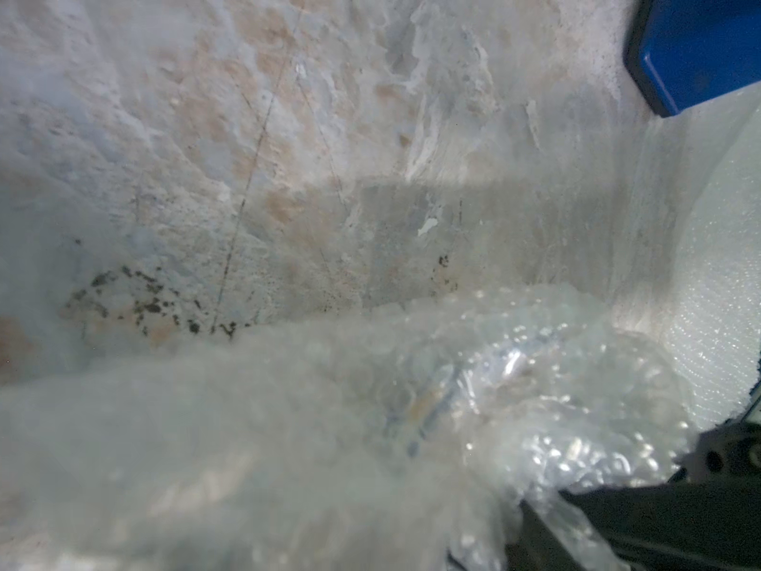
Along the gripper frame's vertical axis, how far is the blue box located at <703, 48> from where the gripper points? It's 12.0 centimeters up in the gripper's frame.
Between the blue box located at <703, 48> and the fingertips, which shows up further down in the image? The fingertips are further down in the image.
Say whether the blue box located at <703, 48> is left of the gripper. No.
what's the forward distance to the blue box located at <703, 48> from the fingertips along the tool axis Around 15.0 centimeters to go.
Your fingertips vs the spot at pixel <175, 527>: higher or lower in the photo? In the photo, the fingertips appear higher than the spot at pixel <175, 527>.
